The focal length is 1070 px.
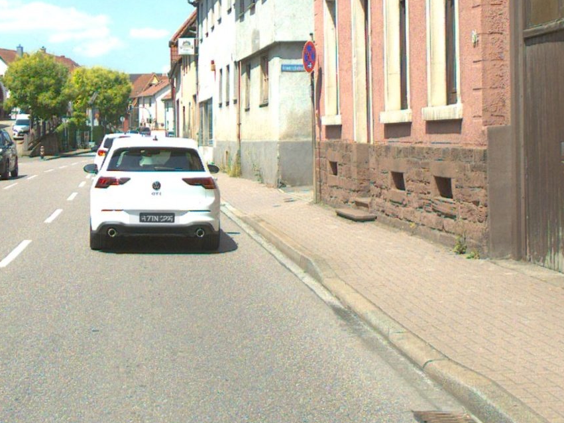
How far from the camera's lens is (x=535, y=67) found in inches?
434

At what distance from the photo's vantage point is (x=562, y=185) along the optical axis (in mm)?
10534

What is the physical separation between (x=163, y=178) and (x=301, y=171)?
1252 centimetres

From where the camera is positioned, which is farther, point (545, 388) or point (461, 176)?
point (461, 176)

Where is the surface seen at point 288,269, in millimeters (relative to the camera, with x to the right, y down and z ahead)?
(71, 628, 12407)

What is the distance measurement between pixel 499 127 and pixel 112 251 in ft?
17.0

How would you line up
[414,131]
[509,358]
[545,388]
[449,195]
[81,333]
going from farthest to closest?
[414,131] → [449,195] → [81,333] → [509,358] → [545,388]

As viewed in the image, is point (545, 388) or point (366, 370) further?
point (366, 370)

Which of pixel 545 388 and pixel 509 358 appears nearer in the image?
pixel 545 388

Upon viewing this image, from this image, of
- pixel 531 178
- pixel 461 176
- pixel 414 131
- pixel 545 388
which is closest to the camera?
pixel 545 388

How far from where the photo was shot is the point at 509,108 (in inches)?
453

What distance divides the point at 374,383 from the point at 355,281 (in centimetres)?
405

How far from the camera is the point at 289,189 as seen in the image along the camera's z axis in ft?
82.2

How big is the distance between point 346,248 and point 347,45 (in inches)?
229

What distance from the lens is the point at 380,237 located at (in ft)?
45.8

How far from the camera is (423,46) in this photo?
1370cm

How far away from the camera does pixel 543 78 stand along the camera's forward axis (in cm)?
1091

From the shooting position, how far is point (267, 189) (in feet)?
83.5

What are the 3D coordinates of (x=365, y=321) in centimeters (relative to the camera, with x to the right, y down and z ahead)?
(68, 86, 906)

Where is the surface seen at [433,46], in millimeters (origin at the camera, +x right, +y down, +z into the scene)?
(1868, -1950, 13328)

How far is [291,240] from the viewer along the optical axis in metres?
14.1

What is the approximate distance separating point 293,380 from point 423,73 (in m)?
7.64

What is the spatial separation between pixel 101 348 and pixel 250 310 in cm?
204
